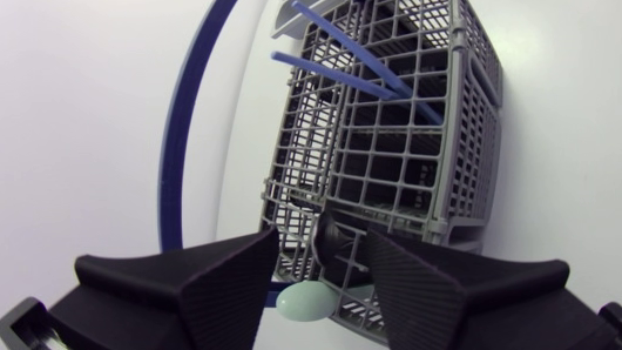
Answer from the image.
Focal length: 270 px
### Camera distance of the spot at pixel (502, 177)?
0.176 meters

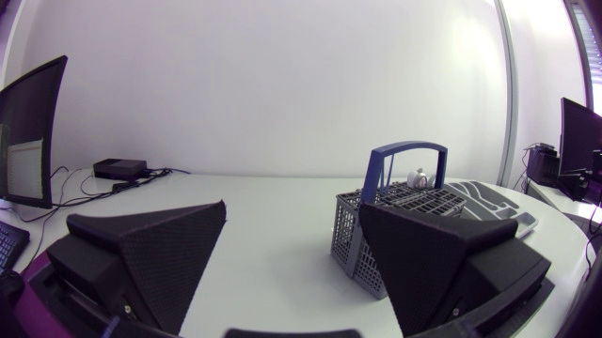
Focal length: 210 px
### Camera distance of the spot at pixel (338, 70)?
0.751 meters

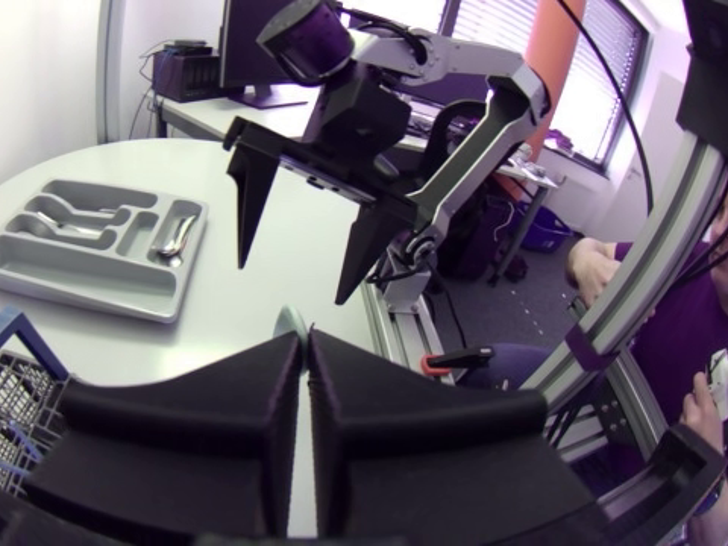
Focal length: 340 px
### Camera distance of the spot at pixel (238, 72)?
1.054 meters

